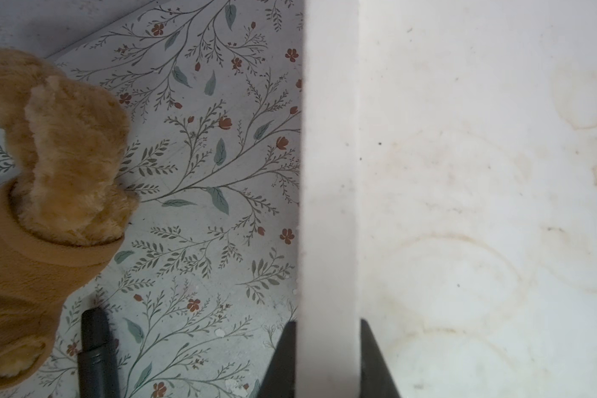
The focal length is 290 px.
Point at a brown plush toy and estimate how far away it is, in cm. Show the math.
Pixel: (39, 238)
Edges: (16, 383), (65, 76)
Size in the image = √((65 - 16)² + (383 - 76)²) = 311 px
Real size ≈ 23.7 cm
Depth = focal length · real size / size in the image = 290 · 23.7 / 311 = 22.1 cm
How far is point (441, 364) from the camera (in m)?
0.10
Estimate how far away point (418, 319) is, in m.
0.11
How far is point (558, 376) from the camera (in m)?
0.10
